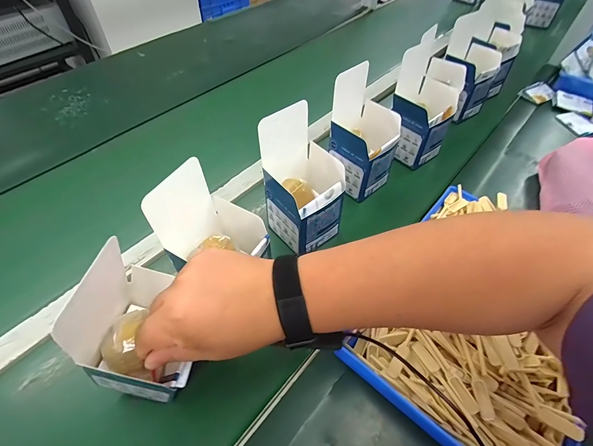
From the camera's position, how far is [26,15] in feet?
4.812

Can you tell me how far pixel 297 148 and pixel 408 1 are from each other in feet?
3.300

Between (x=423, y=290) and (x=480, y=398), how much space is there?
0.576 feet

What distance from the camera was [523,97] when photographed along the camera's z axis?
73.4 centimetres

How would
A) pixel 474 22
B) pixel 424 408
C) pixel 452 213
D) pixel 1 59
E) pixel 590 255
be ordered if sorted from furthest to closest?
pixel 1 59, pixel 474 22, pixel 452 213, pixel 424 408, pixel 590 255

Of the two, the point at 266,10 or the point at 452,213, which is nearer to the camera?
the point at 452,213

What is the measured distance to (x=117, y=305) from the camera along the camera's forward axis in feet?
1.045

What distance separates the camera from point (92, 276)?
23.5 centimetres

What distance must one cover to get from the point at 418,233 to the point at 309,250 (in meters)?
0.234

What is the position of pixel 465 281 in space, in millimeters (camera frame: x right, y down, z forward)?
(115, 40, 218)

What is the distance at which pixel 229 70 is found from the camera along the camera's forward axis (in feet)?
2.604

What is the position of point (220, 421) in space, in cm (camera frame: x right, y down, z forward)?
(-8.2, 21.3, 34.5)

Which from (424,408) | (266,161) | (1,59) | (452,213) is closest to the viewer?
(424,408)

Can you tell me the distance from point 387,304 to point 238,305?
0.109 m

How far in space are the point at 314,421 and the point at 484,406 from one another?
0.169 m

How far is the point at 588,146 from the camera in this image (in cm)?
52.9

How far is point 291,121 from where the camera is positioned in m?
0.407

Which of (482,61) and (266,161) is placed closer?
(266,161)

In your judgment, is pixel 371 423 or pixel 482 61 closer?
pixel 371 423

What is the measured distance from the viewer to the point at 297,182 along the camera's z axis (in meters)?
0.424

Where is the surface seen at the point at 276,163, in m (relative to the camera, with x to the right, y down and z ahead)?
(-0.025, -0.078, 0.417)

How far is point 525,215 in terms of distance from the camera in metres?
0.232

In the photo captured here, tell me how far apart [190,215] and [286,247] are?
16.9 cm
